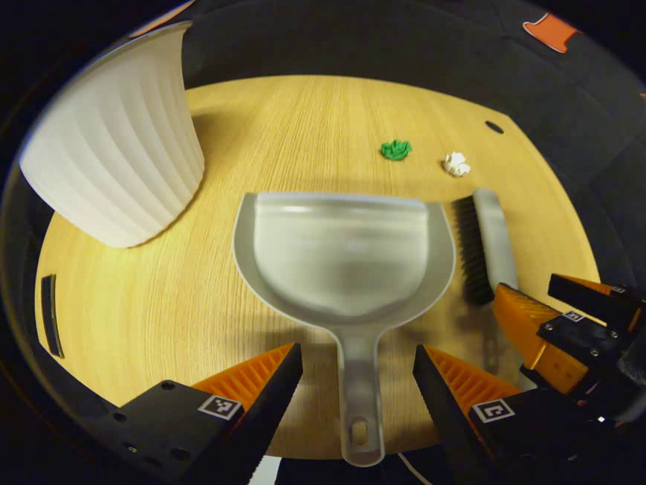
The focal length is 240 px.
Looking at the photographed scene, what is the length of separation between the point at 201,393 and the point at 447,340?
0.196 metres

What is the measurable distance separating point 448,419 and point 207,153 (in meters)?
0.384

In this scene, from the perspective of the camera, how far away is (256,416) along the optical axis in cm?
6.9

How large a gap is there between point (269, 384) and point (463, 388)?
0.094 m

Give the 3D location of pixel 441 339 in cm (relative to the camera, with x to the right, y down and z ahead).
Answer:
(10.3, 9.8, 17.5)

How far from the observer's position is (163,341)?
0.554 feet

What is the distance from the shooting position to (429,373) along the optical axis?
0.103m

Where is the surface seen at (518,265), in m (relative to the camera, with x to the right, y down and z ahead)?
(0.233, 0.028, 0.214)

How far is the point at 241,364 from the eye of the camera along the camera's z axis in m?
0.109

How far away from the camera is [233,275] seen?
0.667 feet

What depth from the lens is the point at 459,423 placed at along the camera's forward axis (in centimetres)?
5.4

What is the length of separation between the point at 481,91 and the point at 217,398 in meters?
0.784

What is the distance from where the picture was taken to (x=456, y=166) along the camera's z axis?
0.885ft

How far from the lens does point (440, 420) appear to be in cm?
6.9

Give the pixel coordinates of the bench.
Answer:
(193, 294)
